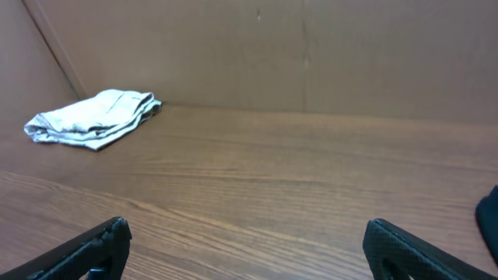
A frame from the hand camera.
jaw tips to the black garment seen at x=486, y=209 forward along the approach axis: 0.194 m
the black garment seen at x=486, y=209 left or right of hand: right
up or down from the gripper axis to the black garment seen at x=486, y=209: down
